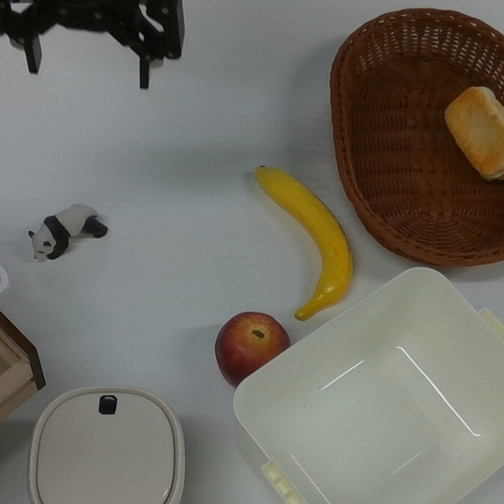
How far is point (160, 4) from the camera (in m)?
0.601
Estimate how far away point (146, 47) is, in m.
0.646
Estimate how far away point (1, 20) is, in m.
0.637
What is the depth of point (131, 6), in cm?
60.9
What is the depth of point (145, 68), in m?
0.671
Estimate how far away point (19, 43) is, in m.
0.668
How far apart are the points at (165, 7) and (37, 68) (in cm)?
14.3
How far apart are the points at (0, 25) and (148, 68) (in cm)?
11.9
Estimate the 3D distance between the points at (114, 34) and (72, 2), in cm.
5.8
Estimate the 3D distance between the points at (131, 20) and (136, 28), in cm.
0.8
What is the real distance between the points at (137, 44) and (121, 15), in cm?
3.1
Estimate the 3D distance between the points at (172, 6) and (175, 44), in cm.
3.8
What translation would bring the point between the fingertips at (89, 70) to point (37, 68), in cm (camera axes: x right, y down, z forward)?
-4.2, 0.0, -0.8
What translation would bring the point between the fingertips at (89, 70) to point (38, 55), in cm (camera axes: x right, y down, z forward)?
-4.2, -1.2, -0.3
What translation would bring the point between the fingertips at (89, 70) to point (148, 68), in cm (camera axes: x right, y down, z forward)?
5.1, 0.5, -2.4
